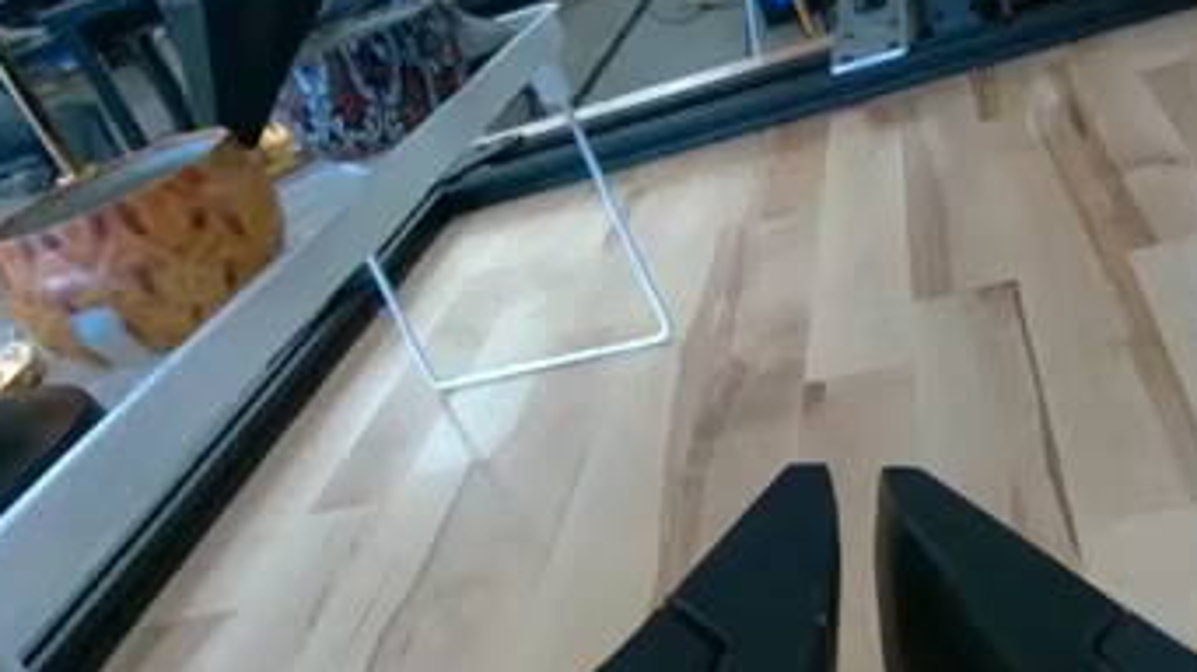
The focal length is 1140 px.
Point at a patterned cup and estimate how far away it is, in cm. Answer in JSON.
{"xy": [124, 257], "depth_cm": 24.2}
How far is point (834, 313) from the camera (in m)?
0.510
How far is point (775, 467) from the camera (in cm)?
41.8
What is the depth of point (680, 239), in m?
0.640
